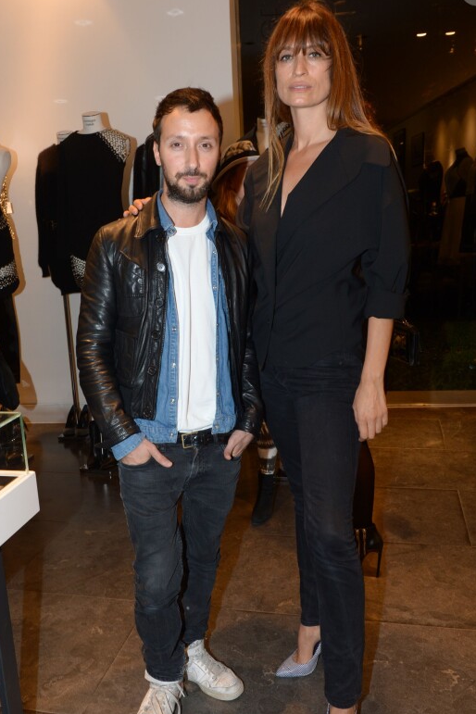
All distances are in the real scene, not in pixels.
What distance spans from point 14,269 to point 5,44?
1642mm

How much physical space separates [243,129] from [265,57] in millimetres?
2997

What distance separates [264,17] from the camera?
470 cm

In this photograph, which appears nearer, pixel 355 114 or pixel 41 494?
pixel 355 114

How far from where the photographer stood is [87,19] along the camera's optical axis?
4.48 meters

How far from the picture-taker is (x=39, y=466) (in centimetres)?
411

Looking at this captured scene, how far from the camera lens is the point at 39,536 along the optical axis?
3183 mm

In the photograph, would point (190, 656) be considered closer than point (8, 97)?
Yes

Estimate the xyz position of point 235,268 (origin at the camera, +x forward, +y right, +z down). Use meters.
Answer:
(1.84, -0.01, -0.22)

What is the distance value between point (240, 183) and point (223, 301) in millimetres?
1423

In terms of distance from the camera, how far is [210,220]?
186 cm

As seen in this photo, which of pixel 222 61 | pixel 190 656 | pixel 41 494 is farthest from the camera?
pixel 222 61

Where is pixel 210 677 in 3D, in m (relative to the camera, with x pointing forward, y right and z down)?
(2.10, -0.08, 0.93)

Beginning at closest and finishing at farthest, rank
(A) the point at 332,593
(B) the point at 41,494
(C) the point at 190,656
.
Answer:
1. (A) the point at 332,593
2. (C) the point at 190,656
3. (B) the point at 41,494

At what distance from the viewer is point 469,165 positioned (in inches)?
193

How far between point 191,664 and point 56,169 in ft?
9.90

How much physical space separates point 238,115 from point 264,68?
2874 mm

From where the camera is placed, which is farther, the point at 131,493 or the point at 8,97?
the point at 8,97

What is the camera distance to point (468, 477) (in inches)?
145

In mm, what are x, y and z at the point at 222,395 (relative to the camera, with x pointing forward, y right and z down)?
(1873, -39, 100)

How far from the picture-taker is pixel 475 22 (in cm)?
467

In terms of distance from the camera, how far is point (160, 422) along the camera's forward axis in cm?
181

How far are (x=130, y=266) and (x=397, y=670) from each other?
144 cm
